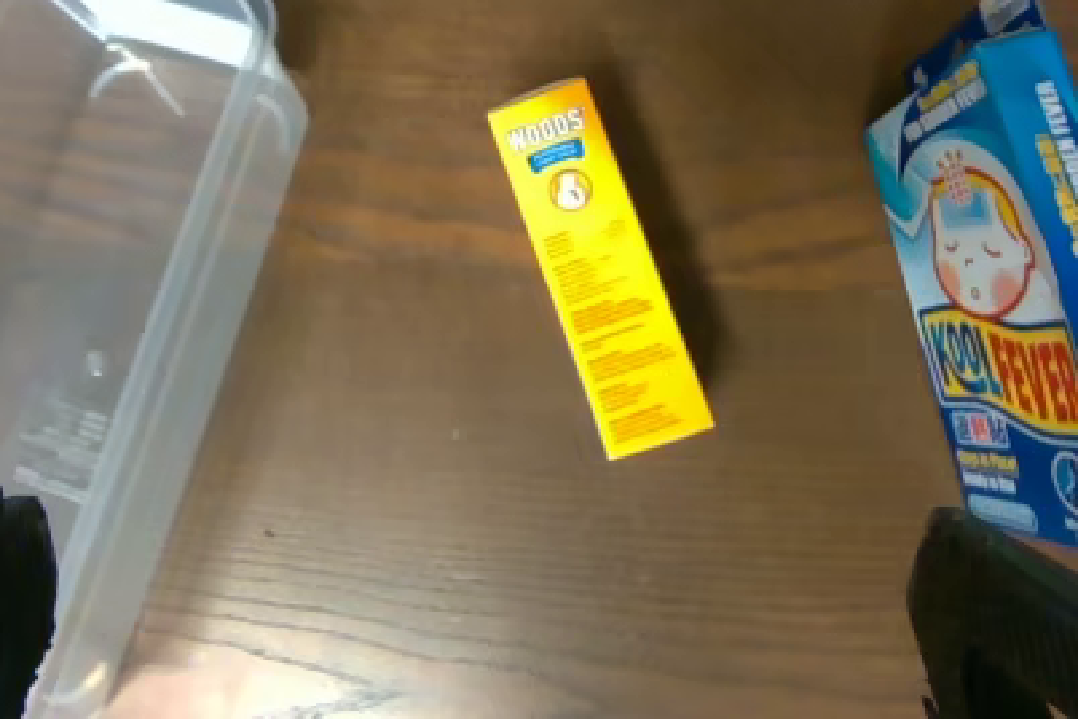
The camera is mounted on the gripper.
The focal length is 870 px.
Q: Sorting detections by x ascending, would the blue box at (1063, 409) come after or before an object sitting exactly at the image centre?
A: After.
Q: Suppose the image is mirrored across its horizontal midline. Is the blue box at (1063, 409) then left or right of centre?
A: Right.
